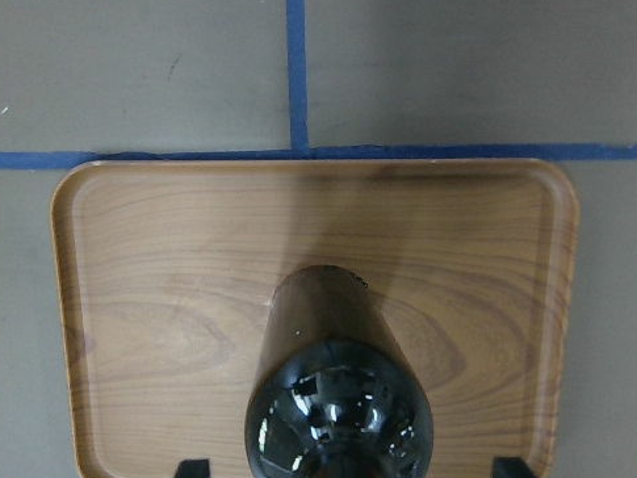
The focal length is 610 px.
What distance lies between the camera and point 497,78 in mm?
358

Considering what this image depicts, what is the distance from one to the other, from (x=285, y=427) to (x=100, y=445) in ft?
0.775

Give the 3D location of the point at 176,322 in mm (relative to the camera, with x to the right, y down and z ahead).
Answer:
(-89, 52, 378)

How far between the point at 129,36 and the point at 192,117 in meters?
0.056

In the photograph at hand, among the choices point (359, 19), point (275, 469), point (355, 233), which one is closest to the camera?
point (275, 469)

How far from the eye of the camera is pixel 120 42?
346 millimetres

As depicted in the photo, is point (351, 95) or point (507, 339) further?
point (507, 339)

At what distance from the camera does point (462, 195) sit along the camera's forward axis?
36.9 cm

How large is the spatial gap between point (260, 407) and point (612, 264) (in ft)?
0.870

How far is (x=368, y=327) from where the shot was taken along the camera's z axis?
264 millimetres

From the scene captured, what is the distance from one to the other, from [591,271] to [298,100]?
20.9 centimetres

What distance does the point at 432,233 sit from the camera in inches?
14.69

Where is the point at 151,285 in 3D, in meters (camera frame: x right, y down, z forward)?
(-0.103, 0.029, 0.373)

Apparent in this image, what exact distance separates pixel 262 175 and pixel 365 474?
21.6 centimetres

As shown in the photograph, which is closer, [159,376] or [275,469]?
[275,469]

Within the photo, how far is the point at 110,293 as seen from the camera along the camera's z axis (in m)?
0.373

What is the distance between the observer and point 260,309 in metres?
0.379

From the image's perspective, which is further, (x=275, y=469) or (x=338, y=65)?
(x=338, y=65)

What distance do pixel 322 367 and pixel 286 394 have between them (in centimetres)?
1.6

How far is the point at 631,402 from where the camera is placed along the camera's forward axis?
0.403 m

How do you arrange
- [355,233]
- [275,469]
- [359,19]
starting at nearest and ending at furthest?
[275,469]
[359,19]
[355,233]

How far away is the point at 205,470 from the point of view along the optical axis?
0.476ft

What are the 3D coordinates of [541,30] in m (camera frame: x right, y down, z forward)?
(0.126, -0.117, 0.354)
